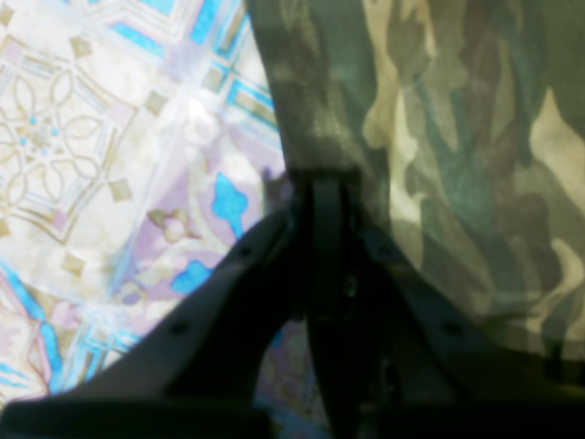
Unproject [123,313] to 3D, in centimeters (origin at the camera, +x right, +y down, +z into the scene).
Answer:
(-6.5, 3.6, 13.4)

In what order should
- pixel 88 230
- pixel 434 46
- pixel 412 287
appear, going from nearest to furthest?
1. pixel 412 287
2. pixel 434 46
3. pixel 88 230

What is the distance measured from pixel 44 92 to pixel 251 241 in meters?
0.10

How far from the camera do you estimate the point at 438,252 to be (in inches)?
4.17

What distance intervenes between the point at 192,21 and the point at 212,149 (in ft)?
0.14

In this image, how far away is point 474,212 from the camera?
0.10 m

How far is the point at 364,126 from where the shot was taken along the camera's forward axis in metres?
0.10

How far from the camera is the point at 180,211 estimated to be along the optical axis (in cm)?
12.6

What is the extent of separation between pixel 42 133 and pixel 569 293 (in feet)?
0.64

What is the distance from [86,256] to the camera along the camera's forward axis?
0.437ft

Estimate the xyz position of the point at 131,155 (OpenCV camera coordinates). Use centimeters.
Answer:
(-5.8, -2.3, 12.6)

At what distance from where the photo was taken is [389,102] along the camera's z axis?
105 mm

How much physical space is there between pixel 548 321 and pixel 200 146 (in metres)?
0.14

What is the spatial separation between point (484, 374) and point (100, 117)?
0.459ft

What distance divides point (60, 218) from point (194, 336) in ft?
0.33

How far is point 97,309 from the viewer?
0.14m

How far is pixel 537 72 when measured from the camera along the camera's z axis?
9.6cm

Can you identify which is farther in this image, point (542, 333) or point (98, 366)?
point (98, 366)

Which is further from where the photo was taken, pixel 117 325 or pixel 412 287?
pixel 117 325

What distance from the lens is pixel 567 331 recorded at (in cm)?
10.5

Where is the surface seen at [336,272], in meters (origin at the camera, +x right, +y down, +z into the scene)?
(0.013, 0.015, 0.095)

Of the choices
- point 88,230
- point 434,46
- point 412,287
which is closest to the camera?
point 412,287
